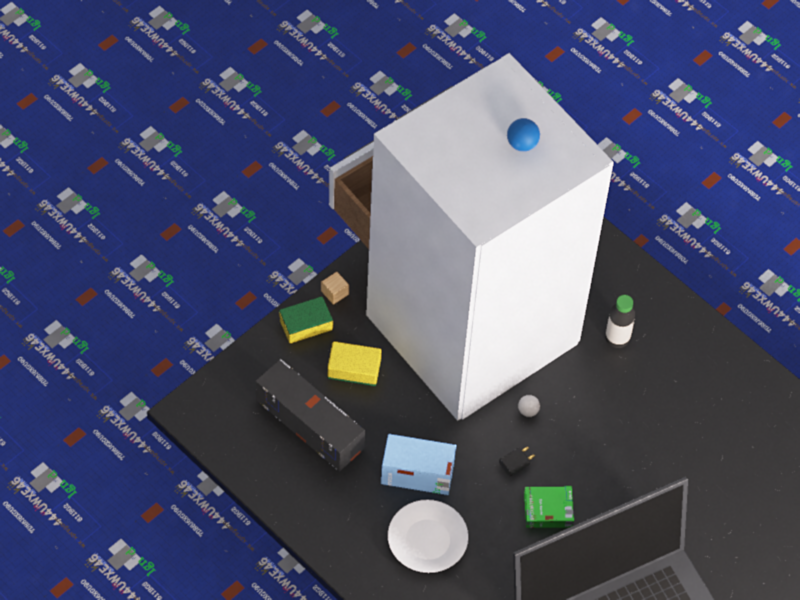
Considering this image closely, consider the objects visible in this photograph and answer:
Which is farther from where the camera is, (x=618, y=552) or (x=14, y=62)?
(x=14, y=62)

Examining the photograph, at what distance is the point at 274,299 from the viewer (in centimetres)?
550.5

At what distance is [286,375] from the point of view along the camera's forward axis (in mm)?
4538

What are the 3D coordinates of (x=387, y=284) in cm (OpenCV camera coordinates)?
(-2.3, -2.8, 451.5)

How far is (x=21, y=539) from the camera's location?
5176 millimetres

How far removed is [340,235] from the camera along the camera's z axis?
220.48 inches

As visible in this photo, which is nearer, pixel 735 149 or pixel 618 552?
pixel 618 552

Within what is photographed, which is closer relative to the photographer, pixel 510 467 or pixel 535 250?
pixel 535 250

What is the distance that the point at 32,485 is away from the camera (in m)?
5.24

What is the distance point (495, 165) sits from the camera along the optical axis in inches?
163.92

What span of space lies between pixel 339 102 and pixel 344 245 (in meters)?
0.40

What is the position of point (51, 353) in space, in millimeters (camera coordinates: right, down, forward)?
(-766, 118, 5413)

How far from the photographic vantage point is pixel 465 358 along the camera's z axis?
4.39 meters

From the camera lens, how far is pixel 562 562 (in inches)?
168.77

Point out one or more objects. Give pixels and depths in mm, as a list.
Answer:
- sponge (306, 319): 4643 mm

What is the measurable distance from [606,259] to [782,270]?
3.069 ft

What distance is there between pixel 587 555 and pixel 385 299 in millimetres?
626

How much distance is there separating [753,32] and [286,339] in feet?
5.96
